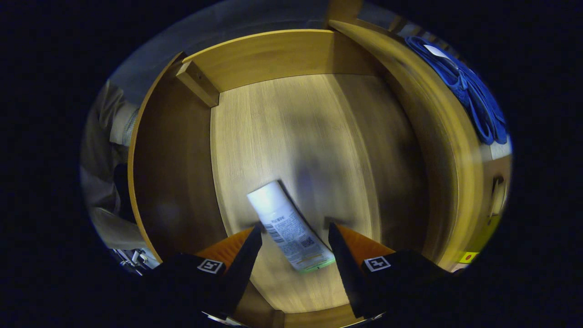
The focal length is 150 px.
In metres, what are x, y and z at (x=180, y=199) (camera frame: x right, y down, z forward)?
(-0.111, 0.032, 0.108)

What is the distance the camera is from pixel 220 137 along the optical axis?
0.183m

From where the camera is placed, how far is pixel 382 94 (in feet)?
0.606

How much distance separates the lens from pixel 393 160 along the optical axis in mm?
172

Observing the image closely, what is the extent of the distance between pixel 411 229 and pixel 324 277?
15.3 cm

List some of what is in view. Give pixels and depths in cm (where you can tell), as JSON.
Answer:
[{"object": "blue cloth", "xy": [474, 95]}, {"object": "open wooden drawer", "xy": [273, 54]}, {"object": "wooden block", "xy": [198, 82], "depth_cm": 12.7}]

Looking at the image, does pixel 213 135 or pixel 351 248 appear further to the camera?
pixel 213 135

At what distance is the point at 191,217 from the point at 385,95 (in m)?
0.328

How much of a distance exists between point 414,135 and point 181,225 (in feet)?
1.056

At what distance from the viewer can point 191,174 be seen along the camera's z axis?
0.444 ft

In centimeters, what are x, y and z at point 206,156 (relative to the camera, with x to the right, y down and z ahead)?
(-11.8, -2.1, 16.9)

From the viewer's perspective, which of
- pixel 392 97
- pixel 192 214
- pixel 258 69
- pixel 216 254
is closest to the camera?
pixel 216 254

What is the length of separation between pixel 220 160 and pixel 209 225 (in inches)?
3.81

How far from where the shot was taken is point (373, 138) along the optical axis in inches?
6.97

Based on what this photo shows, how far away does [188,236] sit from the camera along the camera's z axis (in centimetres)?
10.1

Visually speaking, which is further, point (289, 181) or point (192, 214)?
point (289, 181)

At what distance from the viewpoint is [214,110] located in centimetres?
18.9

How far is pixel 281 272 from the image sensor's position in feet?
0.515
